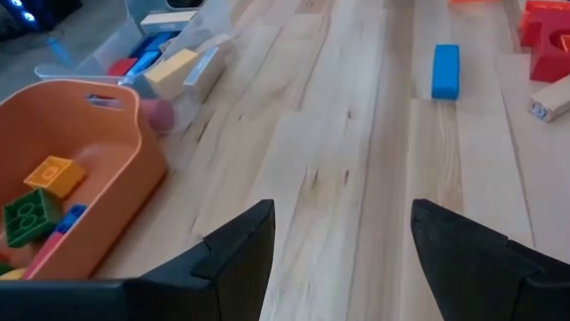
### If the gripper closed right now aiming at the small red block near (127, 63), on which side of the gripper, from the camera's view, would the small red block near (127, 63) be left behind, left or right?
left

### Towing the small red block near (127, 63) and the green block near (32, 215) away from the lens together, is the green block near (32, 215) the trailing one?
yes

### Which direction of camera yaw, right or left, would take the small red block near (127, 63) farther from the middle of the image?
right

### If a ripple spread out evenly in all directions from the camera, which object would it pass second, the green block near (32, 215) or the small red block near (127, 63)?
the small red block

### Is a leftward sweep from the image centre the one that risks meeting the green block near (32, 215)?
yes

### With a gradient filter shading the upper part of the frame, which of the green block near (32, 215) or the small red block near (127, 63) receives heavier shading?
the small red block

